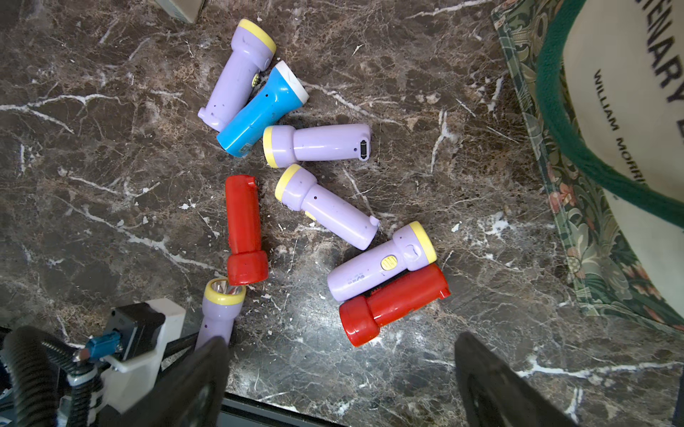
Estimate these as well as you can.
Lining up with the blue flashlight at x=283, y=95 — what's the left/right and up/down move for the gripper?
0.066 meters to the left, 0.077 meters up.

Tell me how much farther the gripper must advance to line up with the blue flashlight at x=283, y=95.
Approximately 0.230 meters.

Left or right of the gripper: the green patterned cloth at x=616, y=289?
Right.

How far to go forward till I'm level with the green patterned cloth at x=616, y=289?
Approximately 0.115 meters.

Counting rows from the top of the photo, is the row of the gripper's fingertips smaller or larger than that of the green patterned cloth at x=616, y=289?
Larger.

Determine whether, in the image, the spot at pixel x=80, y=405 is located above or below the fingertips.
Below.

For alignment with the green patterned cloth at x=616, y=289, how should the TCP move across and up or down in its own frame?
0.265 meters to the right, 0.078 meters down.

